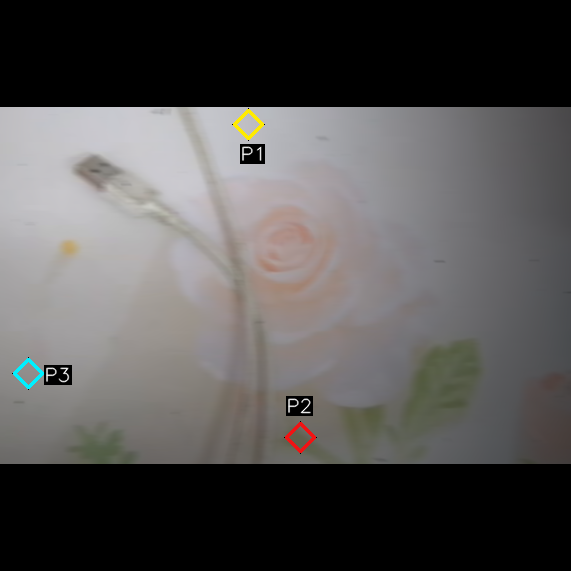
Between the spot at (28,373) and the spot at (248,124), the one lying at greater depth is the spot at (248,124).
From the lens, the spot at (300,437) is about 20.8 cm away.
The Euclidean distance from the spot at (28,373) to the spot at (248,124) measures 13.8 cm.
